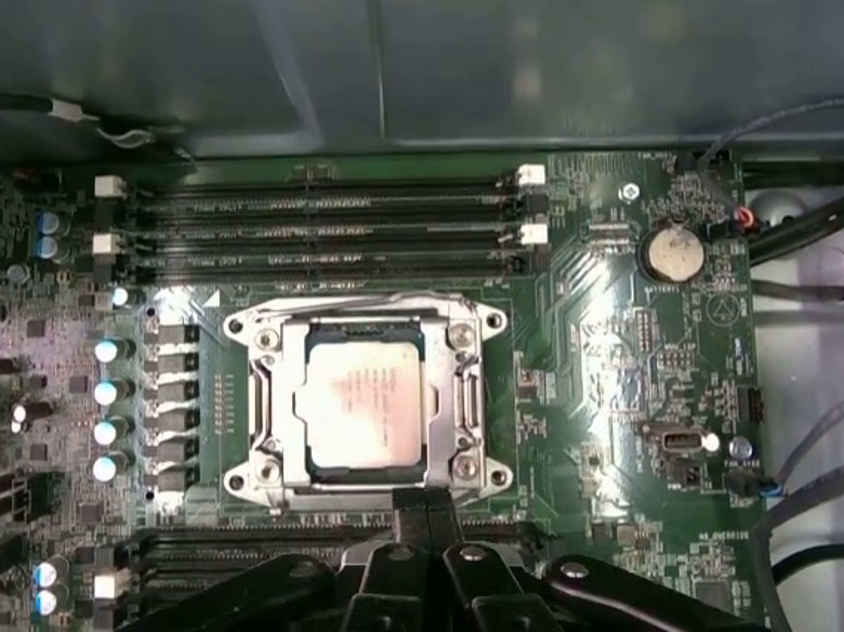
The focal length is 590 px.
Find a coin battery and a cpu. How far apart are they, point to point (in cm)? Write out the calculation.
Coin battery: at (671, 248), depth ~ 21.1 cm
Cpu: at (362, 402), depth ~ 20.5 cm
Gap in the image plane ~ 12.3 cm
Depth gap = 21.1 - 20.5 = 0.6 cm
Distance = sqrt(gap in the image plane**2 + depth gap**2) = sqrt(12.3**2 + 0.6**2) = 12.3 cm
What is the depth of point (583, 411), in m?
0.212
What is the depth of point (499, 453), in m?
0.211
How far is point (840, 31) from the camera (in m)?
0.138
